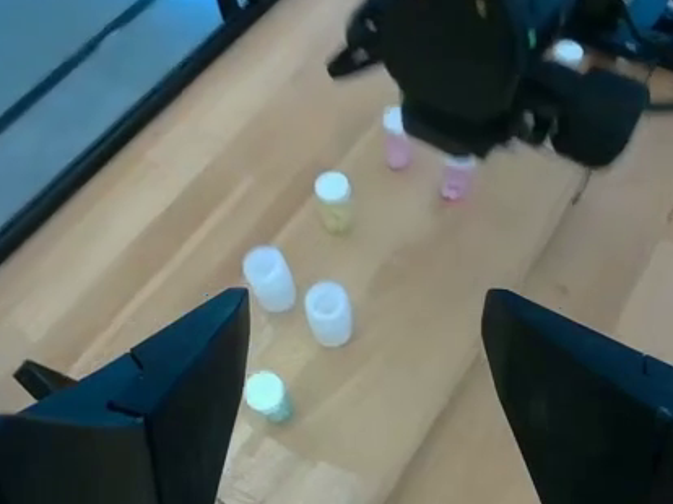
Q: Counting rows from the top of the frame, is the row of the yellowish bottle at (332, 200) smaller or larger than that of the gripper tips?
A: smaller
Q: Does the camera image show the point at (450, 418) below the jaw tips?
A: yes
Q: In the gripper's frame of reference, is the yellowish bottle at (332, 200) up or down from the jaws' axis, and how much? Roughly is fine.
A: down by 67 mm
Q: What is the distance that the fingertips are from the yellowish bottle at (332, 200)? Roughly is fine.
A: 314 mm
